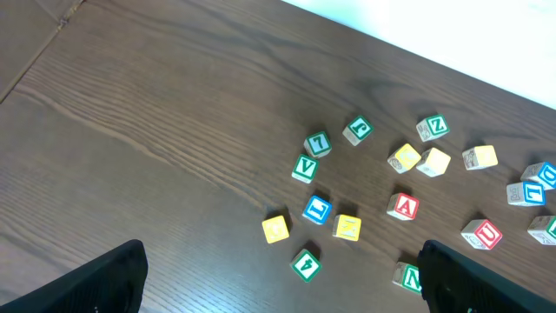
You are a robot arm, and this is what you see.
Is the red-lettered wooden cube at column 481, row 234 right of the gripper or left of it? Right
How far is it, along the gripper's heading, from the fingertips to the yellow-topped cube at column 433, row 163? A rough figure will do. Approximately 29 cm
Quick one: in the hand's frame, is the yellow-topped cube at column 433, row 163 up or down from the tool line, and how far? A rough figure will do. Down by 12 cm
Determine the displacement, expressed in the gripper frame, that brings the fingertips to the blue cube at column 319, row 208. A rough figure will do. Right by 5 cm, down by 16 cm and forward by 25 cm
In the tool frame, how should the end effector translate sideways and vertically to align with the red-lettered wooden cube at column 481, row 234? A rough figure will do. Right by 28 cm and down by 19 cm
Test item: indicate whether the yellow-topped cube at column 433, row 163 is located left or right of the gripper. Right
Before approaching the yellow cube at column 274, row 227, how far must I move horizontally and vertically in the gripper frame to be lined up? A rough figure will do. Left by 1 cm and down by 18 cm
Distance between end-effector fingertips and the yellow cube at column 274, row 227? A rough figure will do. Approximately 29 cm
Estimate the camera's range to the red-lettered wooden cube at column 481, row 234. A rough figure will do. Approximately 39 cm
